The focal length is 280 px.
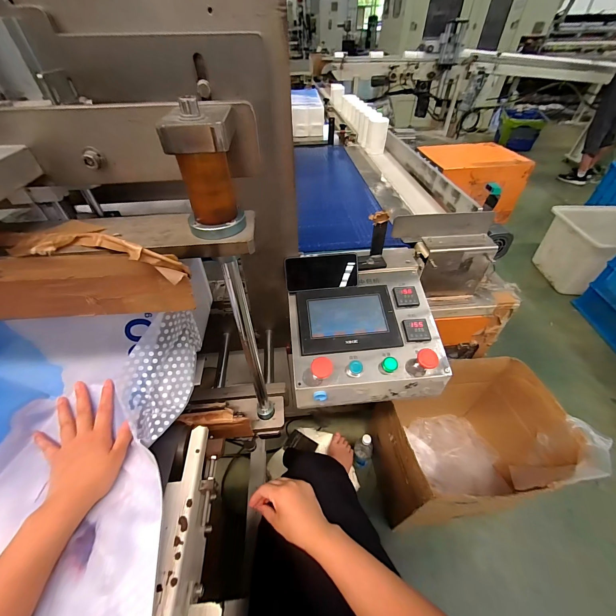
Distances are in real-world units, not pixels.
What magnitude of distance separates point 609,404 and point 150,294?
2.10 m

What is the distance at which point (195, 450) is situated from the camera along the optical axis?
0.40 metres

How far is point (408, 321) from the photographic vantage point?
0.59 m

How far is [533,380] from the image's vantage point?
909mm

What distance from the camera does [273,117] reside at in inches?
17.70

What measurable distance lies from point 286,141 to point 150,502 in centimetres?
55.1

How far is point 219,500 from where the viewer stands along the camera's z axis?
3.563 feet

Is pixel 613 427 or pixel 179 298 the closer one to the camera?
pixel 179 298

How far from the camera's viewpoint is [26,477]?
0.36m

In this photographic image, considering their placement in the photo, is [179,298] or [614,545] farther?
[614,545]

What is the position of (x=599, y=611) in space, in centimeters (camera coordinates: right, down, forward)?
(98.3, 102.4, 94.8)

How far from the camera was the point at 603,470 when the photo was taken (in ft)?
2.17

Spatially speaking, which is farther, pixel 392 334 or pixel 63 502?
pixel 392 334

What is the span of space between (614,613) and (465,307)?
1.18 meters

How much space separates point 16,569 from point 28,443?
0.16 meters

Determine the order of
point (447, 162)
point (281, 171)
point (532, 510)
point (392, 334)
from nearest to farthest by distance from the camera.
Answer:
1. point (281, 171)
2. point (392, 334)
3. point (447, 162)
4. point (532, 510)

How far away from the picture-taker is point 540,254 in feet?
6.72

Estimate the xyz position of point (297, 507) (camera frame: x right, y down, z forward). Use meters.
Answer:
(-0.017, 0.305, 0.430)

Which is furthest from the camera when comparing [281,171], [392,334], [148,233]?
[392,334]

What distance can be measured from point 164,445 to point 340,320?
1.237 ft

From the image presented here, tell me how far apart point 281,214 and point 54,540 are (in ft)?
1.81

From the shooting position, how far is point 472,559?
958 mm

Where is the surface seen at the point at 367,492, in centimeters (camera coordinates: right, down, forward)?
(23.9, 74.1, 113.2)
